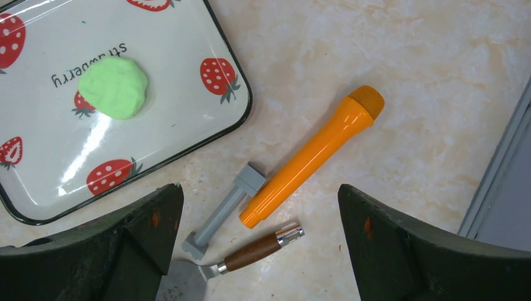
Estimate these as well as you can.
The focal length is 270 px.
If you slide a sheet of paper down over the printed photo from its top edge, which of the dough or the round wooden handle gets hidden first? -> the dough
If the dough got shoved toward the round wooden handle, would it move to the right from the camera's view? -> yes
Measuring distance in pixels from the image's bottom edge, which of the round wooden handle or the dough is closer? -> the round wooden handle
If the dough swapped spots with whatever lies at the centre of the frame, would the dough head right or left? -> right
